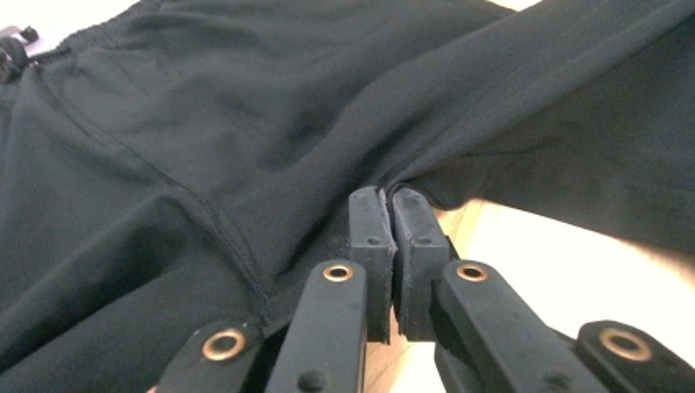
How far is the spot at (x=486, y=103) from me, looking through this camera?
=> roughly 14.4 cm
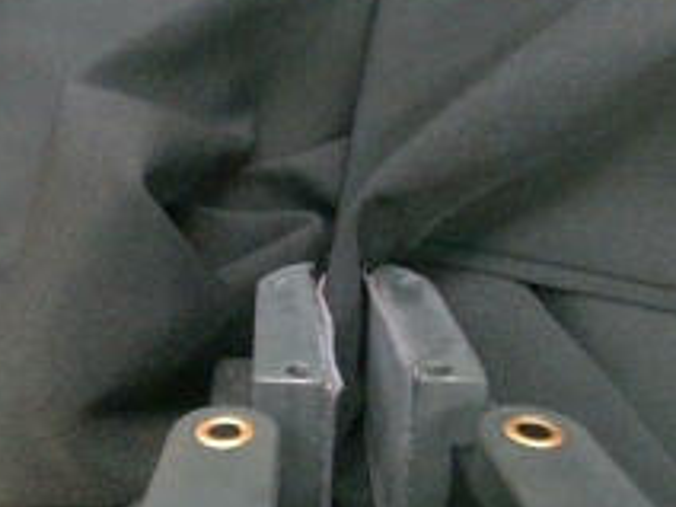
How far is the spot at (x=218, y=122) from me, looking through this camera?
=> roughly 13.4 cm
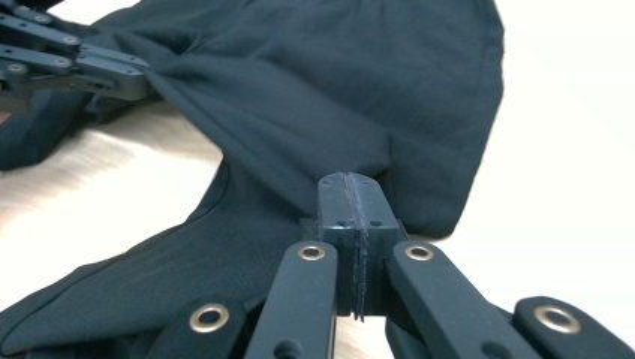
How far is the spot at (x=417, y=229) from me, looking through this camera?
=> roughly 18.3 cm
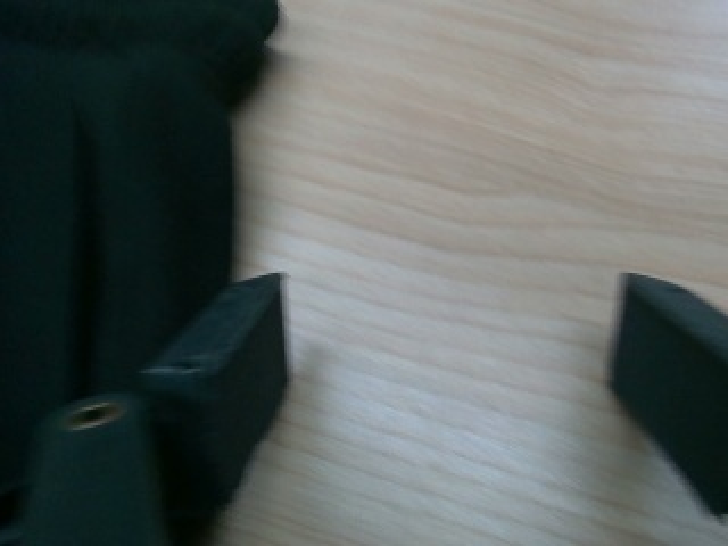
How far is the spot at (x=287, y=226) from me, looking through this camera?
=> roughly 13.5 cm
